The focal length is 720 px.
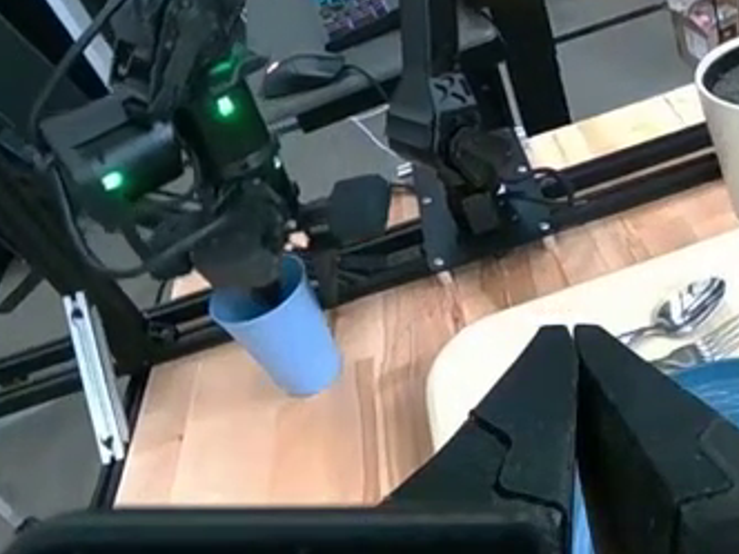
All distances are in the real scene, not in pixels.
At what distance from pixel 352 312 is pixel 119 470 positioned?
23.8 cm

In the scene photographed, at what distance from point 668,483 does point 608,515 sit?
2.3 centimetres

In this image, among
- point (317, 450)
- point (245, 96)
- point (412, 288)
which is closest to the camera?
point (245, 96)

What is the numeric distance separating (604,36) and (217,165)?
8.641ft

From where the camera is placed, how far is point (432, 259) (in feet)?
2.273

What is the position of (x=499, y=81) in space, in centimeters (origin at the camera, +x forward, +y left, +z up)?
(98.0, -18.2, 27.4)

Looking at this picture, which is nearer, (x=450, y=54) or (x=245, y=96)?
(x=245, y=96)

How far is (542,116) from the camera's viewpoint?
40.77 inches

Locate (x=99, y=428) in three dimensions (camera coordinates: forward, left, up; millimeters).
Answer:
(699, 232, -132)

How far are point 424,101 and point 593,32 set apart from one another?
8.304 feet

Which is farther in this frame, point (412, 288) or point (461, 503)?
point (412, 288)

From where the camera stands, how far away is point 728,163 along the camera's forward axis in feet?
1.820

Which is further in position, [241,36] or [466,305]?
[466,305]

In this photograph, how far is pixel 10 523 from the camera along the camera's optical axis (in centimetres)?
194.7

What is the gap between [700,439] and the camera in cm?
6.5

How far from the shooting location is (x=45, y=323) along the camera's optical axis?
2702 millimetres

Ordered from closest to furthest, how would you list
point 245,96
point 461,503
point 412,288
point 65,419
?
point 461,503, point 245,96, point 412,288, point 65,419

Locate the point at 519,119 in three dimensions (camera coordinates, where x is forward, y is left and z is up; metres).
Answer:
(1.034, -0.222, 0.233)

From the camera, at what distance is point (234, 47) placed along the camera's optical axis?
494mm

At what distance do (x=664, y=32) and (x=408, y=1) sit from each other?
2421 millimetres

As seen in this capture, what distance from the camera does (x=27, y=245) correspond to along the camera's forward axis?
0.673 m

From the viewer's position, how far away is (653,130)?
743 millimetres

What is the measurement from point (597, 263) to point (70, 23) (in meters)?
3.469
